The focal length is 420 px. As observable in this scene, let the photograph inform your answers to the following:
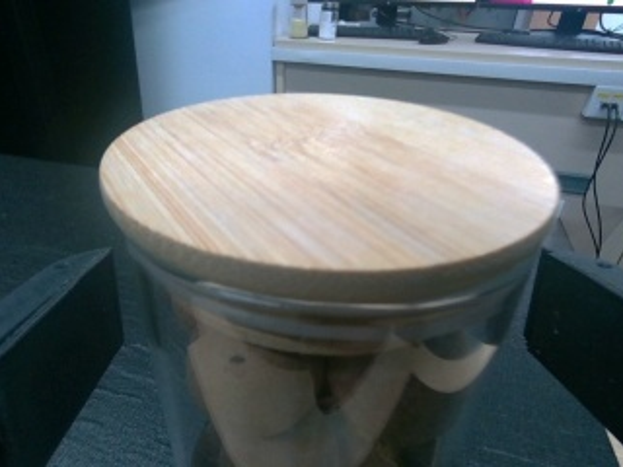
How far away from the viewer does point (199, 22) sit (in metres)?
1.37

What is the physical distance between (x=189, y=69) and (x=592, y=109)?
4.151 ft

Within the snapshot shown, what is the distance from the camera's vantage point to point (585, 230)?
145.0 cm

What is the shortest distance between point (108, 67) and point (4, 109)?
0.34 meters

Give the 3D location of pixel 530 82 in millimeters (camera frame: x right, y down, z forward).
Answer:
(630, -436, 1255)

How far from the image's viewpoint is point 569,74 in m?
1.21

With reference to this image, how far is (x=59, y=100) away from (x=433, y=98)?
3.901 ft

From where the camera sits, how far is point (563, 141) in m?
1.32

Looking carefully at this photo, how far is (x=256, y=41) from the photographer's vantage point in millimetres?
1372

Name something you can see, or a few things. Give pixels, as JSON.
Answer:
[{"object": "round bamboo lid", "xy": [331, 183]}]

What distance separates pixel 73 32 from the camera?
1237mm

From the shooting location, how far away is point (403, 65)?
1.30 meters

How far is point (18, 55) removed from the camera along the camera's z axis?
1.18 m

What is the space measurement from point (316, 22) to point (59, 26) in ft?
2.62

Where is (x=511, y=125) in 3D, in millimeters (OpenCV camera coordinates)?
(610, -332, 1334)
